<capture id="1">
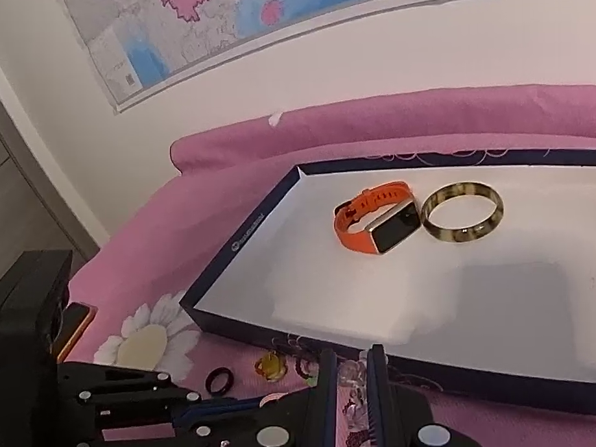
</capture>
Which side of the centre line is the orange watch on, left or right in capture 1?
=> Right.
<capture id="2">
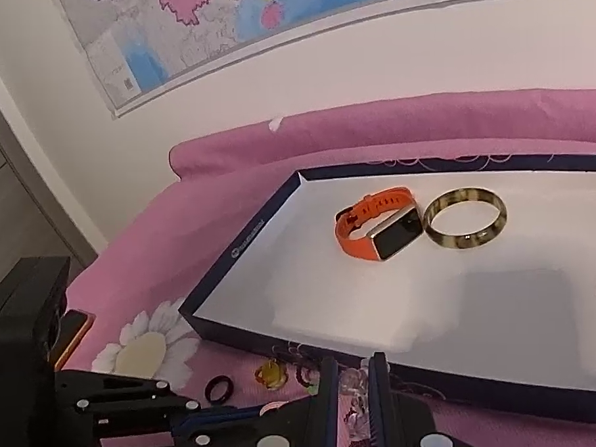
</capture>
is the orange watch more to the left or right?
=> Right.
